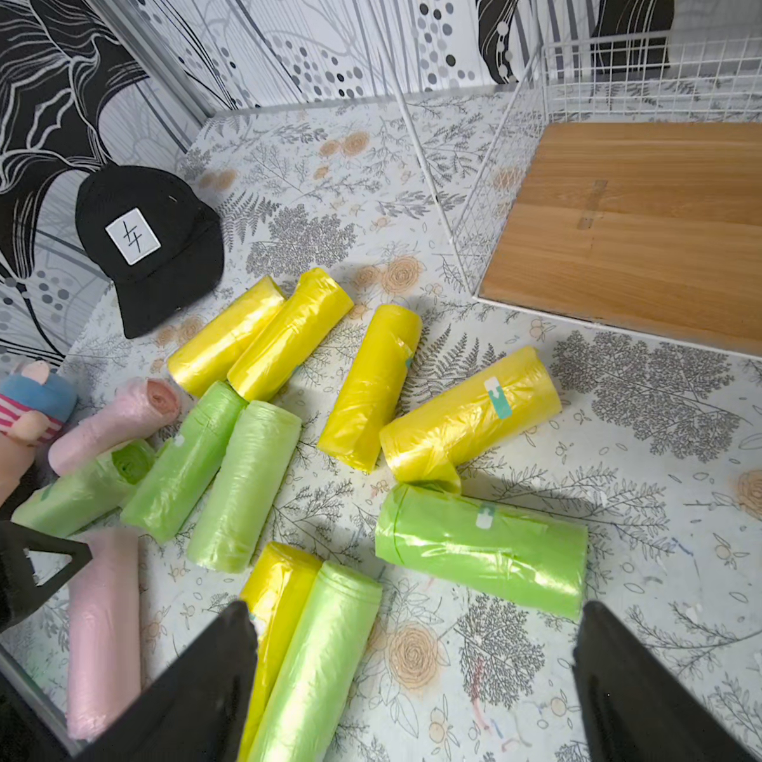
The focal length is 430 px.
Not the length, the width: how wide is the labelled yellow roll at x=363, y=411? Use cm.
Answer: Probably around 4.5 cm.
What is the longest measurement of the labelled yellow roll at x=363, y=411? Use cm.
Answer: 13.1 cm, roughly.
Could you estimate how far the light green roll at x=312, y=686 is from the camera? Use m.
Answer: I'd estimate 0.280 m.
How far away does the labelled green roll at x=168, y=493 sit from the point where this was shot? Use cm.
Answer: 38.6 cm, roughly.
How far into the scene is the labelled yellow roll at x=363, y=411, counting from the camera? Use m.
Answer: Roughly 0.343 m from the viewpoint.
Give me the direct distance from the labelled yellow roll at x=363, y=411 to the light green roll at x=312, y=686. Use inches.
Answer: It's about 7.0 in.
